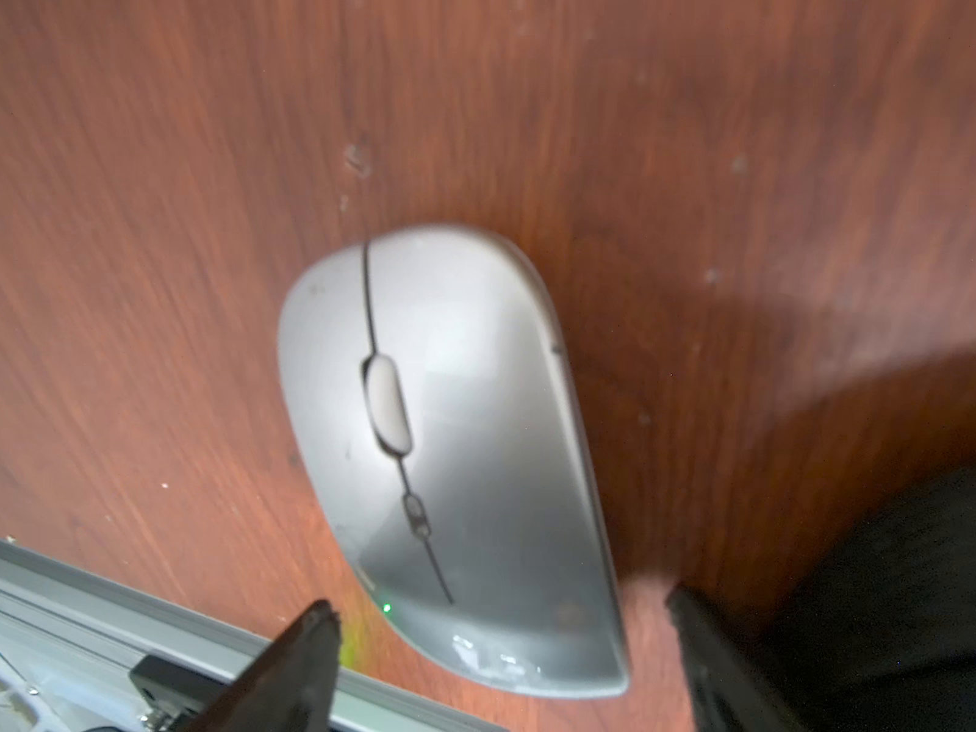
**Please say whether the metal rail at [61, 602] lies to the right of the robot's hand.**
no

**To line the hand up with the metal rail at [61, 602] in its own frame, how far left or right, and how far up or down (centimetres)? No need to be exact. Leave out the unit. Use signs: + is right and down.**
(-24, 11)

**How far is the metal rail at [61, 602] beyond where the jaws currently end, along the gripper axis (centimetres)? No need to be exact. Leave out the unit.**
8

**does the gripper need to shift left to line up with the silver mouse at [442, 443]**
yes

